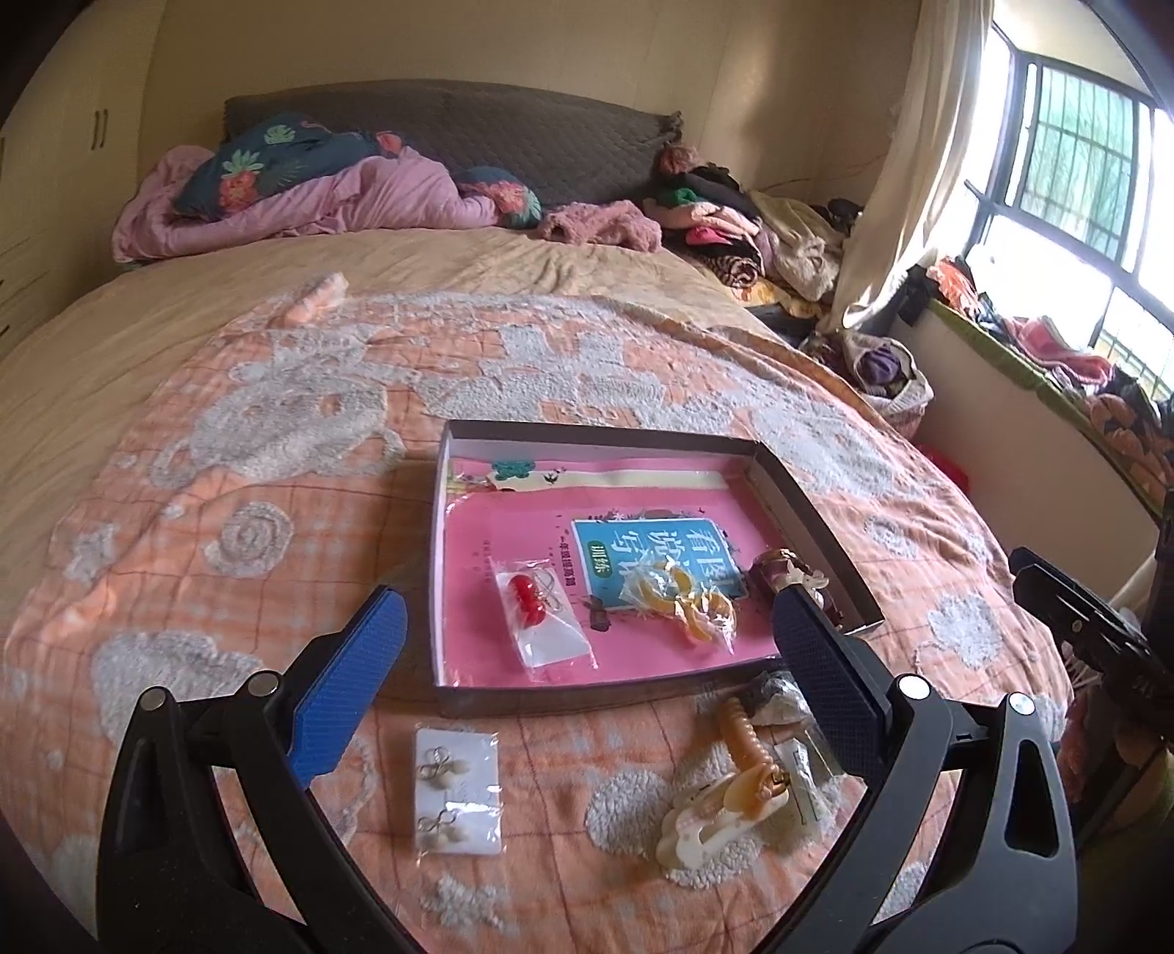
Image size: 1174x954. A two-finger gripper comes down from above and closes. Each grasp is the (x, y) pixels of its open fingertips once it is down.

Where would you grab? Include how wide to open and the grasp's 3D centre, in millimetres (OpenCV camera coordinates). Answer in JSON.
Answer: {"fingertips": [[660, 647], [698, 569]], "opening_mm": 77, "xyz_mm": [63, 91, 286]}

